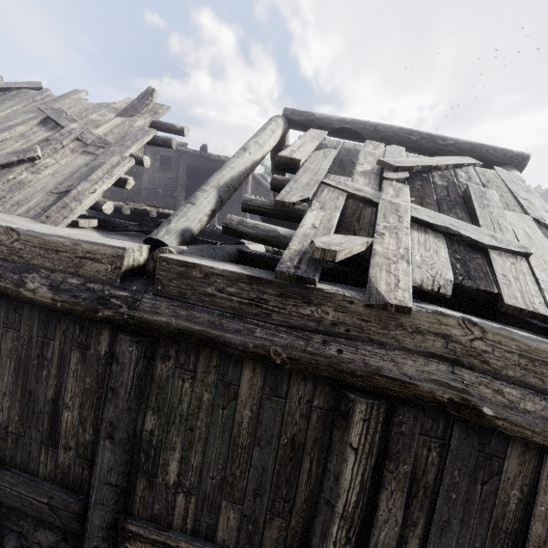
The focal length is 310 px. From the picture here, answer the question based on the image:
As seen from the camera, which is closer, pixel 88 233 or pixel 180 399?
pixel 180 399

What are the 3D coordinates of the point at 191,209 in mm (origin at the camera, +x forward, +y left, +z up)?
(4041, 1076, 829)

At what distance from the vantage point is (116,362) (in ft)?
10.3

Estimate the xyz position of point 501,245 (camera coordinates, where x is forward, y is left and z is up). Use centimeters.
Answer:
(335, -243, 30)

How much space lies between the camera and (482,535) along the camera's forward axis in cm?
263

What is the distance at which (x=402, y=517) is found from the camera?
9.04 feet

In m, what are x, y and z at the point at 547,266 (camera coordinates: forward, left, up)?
(3.24, -2.83, 0.07)

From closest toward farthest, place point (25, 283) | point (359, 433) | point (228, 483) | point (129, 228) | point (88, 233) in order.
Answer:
point (359, 433)
point (228, 483)
point (25, 283)
point (88, 233)
point (129, 228)

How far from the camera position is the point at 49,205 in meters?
4.80

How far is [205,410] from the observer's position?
3061 mm

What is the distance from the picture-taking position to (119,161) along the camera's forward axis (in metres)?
5.52

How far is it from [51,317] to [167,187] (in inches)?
717

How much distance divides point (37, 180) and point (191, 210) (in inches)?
128

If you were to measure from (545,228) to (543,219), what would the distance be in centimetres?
18

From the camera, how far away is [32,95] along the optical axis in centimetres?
754

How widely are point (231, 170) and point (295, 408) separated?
3.73m

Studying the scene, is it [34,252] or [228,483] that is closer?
[228,483]

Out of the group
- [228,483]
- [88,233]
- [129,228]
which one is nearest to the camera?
[228,483]

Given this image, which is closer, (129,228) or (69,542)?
(69,542)

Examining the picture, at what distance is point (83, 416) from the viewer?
332 centimetres

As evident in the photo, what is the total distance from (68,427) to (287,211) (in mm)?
3548

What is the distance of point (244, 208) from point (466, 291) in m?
2.61

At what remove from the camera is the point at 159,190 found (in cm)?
1945
